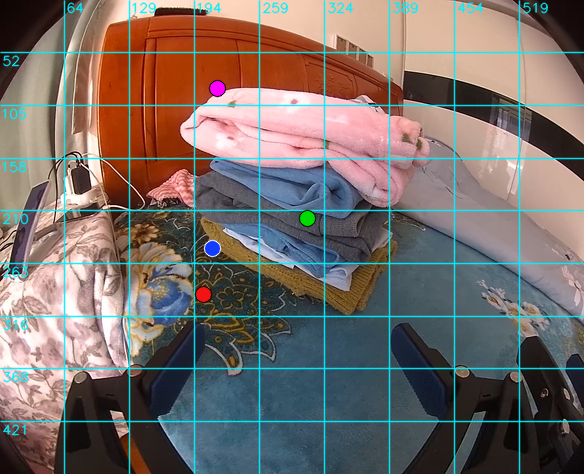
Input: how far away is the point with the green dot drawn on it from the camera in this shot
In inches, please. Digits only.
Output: 9.3
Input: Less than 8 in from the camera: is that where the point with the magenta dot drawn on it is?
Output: No.
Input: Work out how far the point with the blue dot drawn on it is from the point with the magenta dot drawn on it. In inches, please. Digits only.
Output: 19.1
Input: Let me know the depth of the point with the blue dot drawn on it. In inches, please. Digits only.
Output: 14.5
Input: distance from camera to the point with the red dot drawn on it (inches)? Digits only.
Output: 11.0
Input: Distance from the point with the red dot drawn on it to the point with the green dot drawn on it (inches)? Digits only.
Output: 6.6
